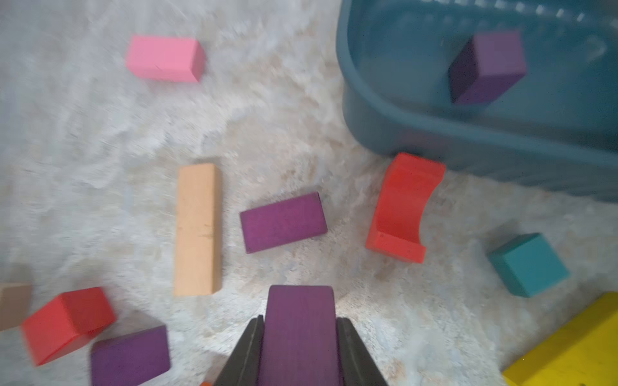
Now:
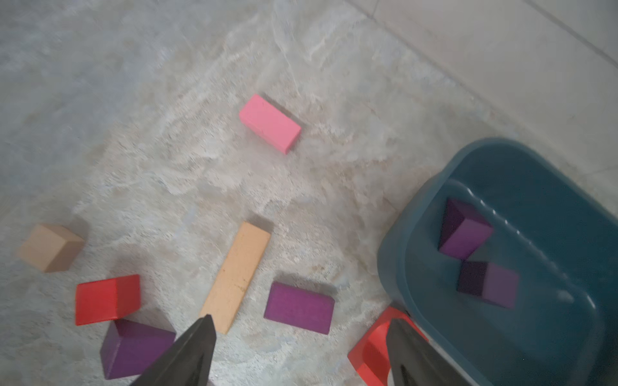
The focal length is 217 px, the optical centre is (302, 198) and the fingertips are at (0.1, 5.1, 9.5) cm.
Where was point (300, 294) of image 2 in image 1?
[275, 207]
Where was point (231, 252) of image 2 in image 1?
[180, 205]
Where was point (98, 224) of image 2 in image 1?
[39, 260]
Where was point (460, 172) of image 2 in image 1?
out of view
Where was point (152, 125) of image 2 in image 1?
[51, 134]
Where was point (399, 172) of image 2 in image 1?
[330, 27]
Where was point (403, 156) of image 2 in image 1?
[327, 9]
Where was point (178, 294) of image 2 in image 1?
[150, 284]
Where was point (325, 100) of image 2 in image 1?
[215, 4]
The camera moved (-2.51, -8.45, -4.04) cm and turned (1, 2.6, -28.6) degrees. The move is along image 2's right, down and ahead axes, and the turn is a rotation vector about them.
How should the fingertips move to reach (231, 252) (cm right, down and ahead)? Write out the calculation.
In image 1: (180, 205)
Lens distortion: small
Corrected for the turn = (180, 205) rotated by (-1, -2.6, 28.6) degrees = (178, 146)
Disparity in y = 146 - 252 = -106 px
Pixels from centre = 146 - 198 = -52 px
Depth = (focal length * move down - pixels from centre * move ahead) / disparity = (217 * (-8.45) - (-52) * (-4.04)) / (-106) = (-1833.65 - 210.08) / (-106) = -2043.73 / (-106) = 19.3 cm
Right of the camera: about -6.3 cm
Down from the camera: about 4.5 cm
Offset = (right, down, depth) - fingertips = (-6.3, 4.5, 19.3) - (0.1, 5.1, 9.5) = (-6.4, -0.6, 9.8) cm
Is that point where the fingertips would close? no
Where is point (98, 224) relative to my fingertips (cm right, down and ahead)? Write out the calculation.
In image 1: (39, 260)
Lens distortion: small
Corrected for the turn = (39, 260) rotated by (-1, -2.6, 28.6) degrees = (15, 123)
Disparity in y = 123 - 224 = -101 px
Pixels from centre = 123 - 198 = -75 px
Depth = (focal length * move down - pixels from centre * move ahead) / disparity = (217 * (-8.45) - (-75) * (-4.04)) / (-101) = (-1833.65 - 303) / (-101) = -2136.65 / (-101) = 21.2 cm
Right of the camera = (x - centre x) * depth / focal length = (98 - 302) * 21.2 / 217 = -19.9 cm
Down from the camera = (y - centre y) * depth / focal length = (224 - 198) * 21.2 / 217 = 2.5 cm
Offset = (right, down, depth) - fingertips = (-19.9, 2.5, 21.2) - (0.1, 5.1, 9.5) = (-20.0, -2.6, 11.7) cm
Is that point where the fingertips would close? no
